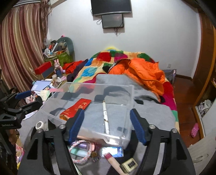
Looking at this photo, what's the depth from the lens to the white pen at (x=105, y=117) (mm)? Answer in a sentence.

From where the picture was taken, the white pen at (x=105, y=117) is about 231 mm away.

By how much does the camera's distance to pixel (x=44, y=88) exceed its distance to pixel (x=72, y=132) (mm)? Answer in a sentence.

From the camera, pixel (x=44, y=88) is more distant than pixel (x=72, y=132) by 678 mm.

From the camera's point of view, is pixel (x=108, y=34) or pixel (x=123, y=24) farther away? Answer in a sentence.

When pixel (x=123, y=24) and pixel (x=108, y=34) are compared by camera distance, the farther is pixel (x=108, y=34).

